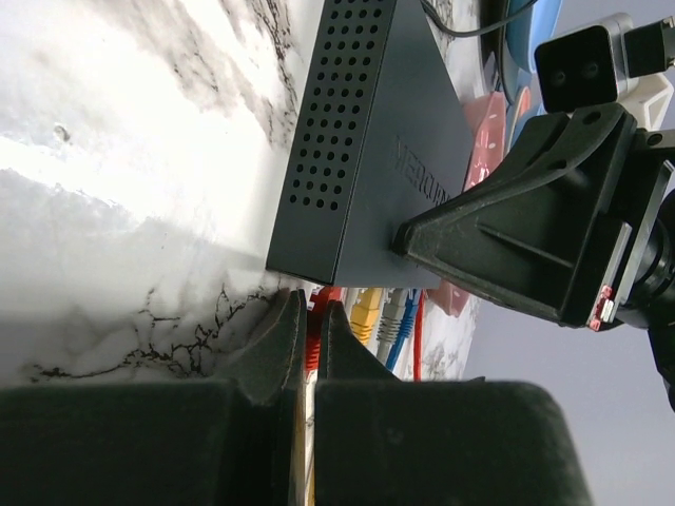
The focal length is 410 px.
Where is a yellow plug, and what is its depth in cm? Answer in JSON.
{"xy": [366, 308], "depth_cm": 18.1}
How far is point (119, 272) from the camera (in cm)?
8.7
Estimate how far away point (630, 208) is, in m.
0.18
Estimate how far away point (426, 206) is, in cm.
19.2
